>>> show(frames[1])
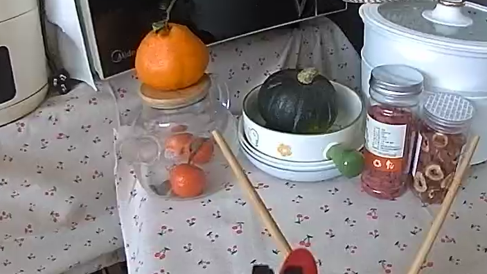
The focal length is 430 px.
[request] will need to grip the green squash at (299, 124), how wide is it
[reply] roughly 0.095 metres
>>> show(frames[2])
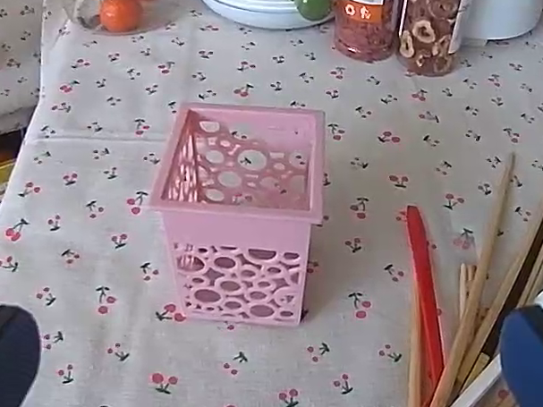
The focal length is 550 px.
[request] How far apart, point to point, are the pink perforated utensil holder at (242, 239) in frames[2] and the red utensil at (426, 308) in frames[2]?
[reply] roughly 0.126 metres
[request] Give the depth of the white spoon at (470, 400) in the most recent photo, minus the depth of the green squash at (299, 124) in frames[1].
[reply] -0.248 metres
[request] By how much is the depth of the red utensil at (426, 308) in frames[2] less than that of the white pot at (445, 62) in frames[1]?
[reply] 0.133 metres
